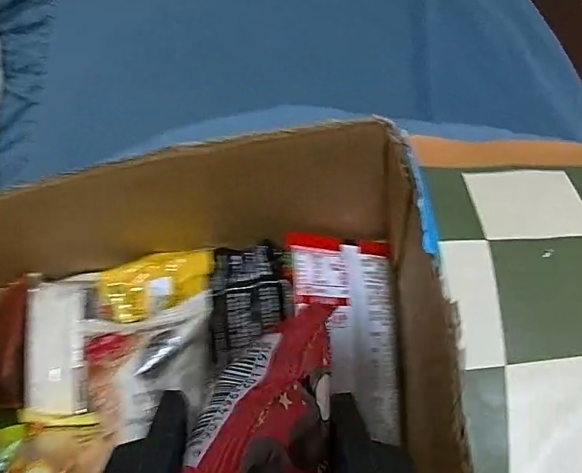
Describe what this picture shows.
A close view into an open cardboard box filled with colourful packets, with a shiny red package in front between dark gripper tips, and blue fabric and a green-and-white checked surface around the box.
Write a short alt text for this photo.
A red package at the gripper above an open cardboard box of assorted packets.
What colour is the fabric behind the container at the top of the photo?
Blue
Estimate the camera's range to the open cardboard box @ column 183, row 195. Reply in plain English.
Roughly 203 millimetres from the viewpoint.
